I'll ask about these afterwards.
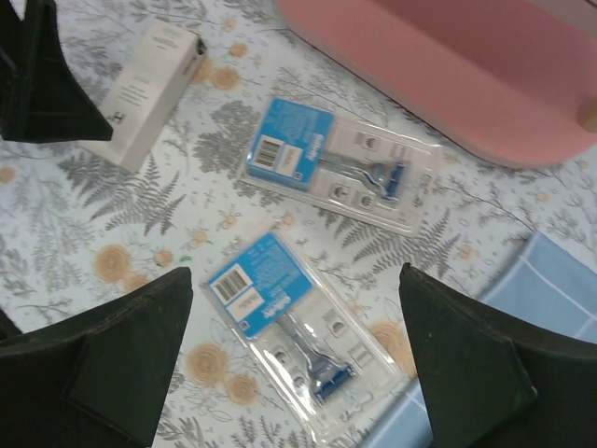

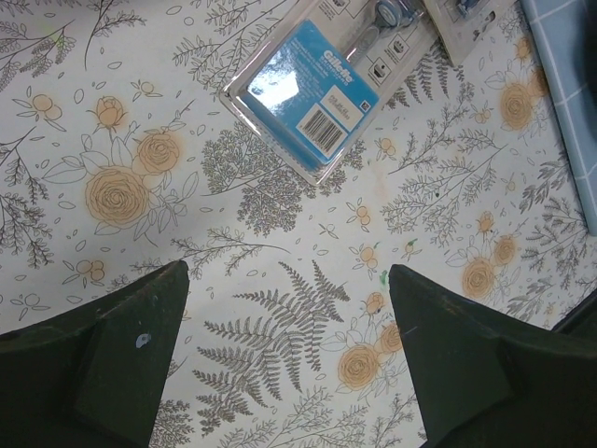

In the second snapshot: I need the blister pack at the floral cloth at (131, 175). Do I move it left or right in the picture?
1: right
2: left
2
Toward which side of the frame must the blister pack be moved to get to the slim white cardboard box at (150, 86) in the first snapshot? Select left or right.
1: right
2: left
2
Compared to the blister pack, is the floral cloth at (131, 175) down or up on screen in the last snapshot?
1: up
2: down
2
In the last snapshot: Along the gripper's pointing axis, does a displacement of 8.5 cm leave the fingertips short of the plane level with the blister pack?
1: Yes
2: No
1
